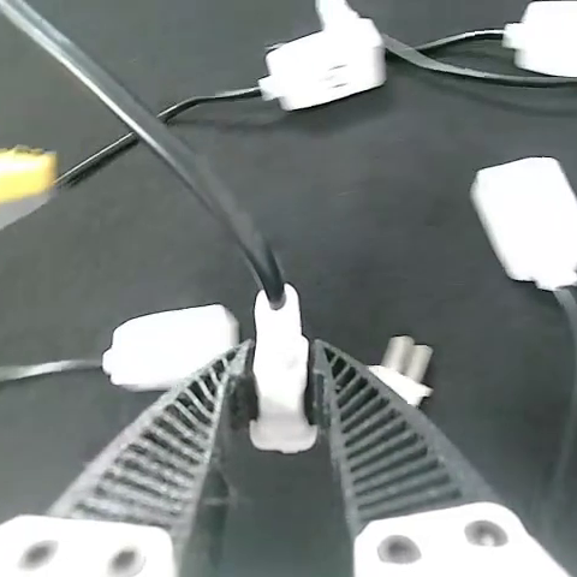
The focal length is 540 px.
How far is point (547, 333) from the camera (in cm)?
22.6
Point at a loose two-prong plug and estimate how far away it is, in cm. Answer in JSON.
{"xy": [408, 368], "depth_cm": 22.4}
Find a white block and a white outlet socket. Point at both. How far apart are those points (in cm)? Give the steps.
White block: at (533, 220), depth ≈ 22.8 cm
White outlet socket: at (166, 345), depth ≈ 23.3 cm
Gap in the image plane ≈ 16.3 cm
Depth gap = 23.3 − 22.8 = 0.5 cm
Total distance = √(gap in the image plane² + depth gap²) = √(16.3² + 0.5²) = 16.3 cm
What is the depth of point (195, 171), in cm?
10.2
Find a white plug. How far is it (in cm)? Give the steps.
Location: (281, 373)
Edge pixels: (283, 305), (283, 452)
Apparent span = 452 − 305 = 147 px
Real span ≈ 3.7 cm
Distance from the camera = focal length × real span / apparent span = 540 × 3.7 / 147 = 13.6 cm
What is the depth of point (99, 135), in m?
0.300
